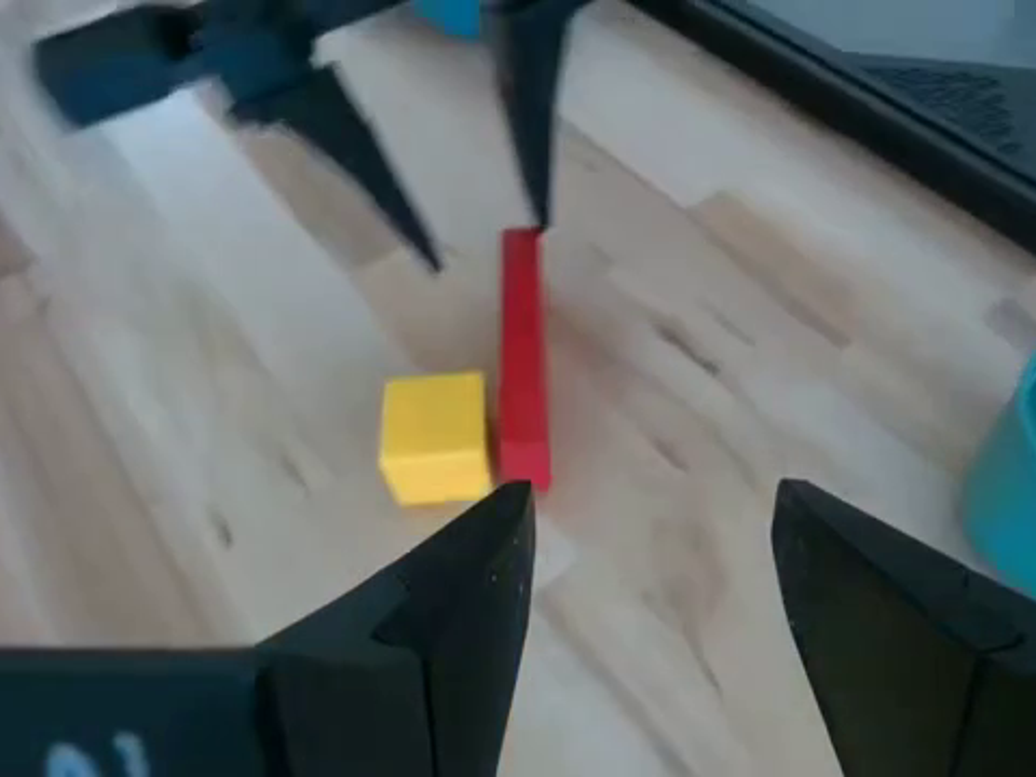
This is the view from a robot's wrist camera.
- width across the yellow cube @ <437, 471> (meters): 0.030
- the yellow cube @ <437, 471> to the small red block @ <523, 396> straight line (meters): 0.034
- depth to the yellow cube @ <437, 471> (meters): 0.206
- camera range to the small red block @ <523, 396> (meters): 0.213
